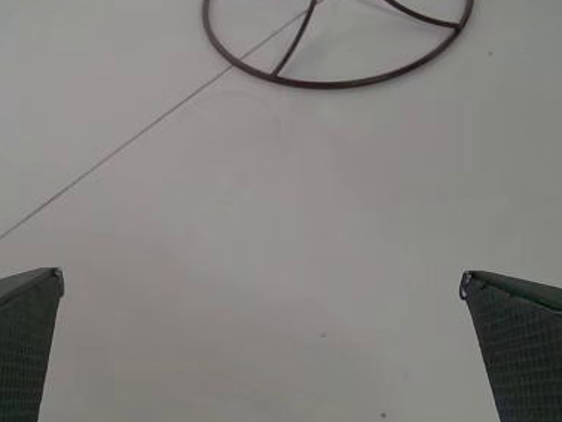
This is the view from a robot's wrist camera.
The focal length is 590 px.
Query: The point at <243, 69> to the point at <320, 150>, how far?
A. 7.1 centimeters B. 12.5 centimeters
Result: A
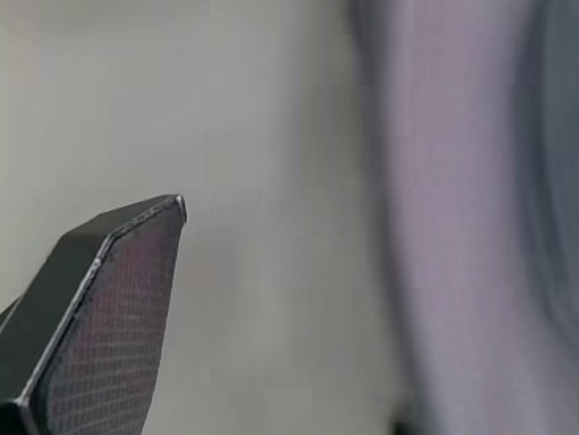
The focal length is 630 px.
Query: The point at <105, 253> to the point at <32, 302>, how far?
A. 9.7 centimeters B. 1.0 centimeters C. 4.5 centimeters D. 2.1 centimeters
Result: B
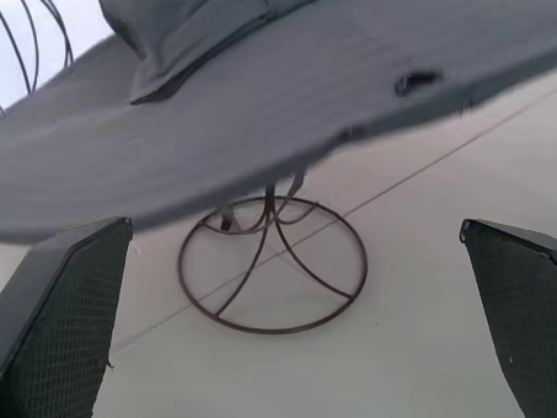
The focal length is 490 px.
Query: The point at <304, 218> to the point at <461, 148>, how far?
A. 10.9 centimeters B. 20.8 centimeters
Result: B
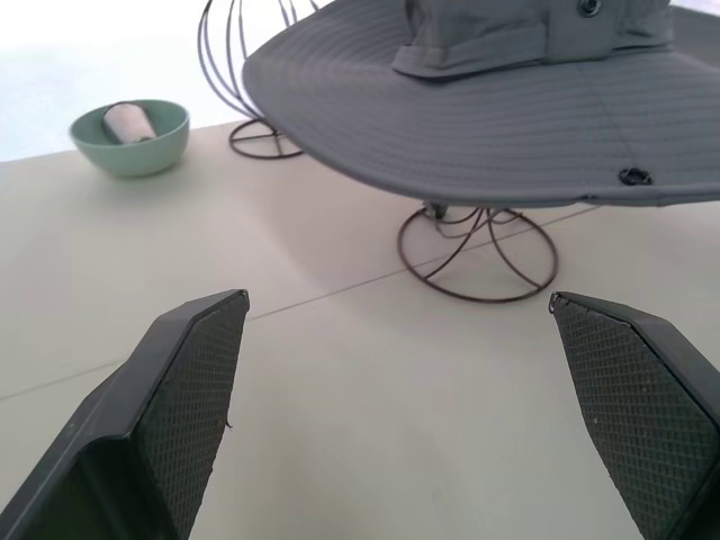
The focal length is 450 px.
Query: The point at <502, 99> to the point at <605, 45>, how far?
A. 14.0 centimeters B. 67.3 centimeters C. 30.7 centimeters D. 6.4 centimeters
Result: D
